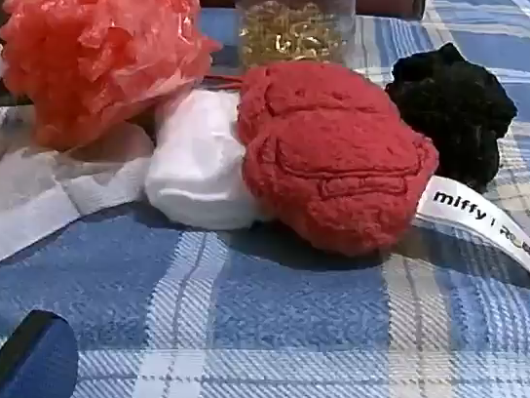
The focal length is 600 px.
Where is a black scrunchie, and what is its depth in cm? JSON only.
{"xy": [448, 99], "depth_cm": 15.5}
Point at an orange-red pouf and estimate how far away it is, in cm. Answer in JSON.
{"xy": [101, 37], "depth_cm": 12.7}
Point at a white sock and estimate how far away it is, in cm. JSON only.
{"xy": [193, 174], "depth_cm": 14.2}
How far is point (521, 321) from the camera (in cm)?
11.7
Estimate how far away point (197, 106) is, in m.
0.162
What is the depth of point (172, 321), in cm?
11.5
